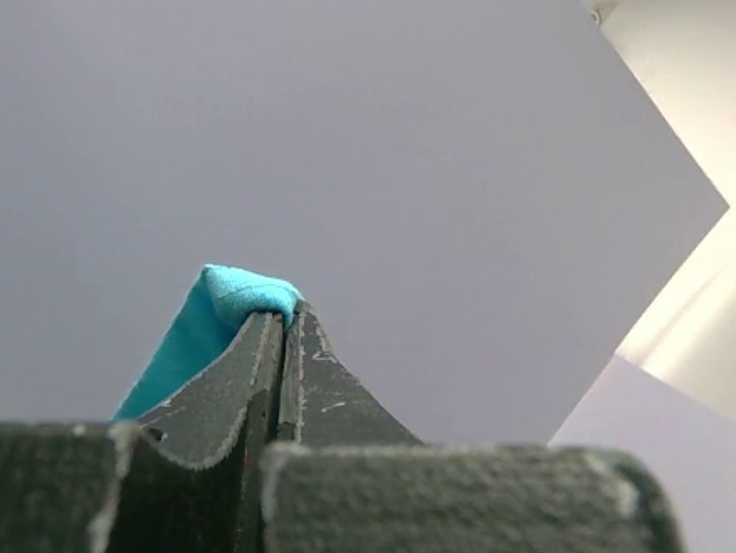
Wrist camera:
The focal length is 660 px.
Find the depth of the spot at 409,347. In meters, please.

0.983m

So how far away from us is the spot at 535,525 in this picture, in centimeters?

3.3cm

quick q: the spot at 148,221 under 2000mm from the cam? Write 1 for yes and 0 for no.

1

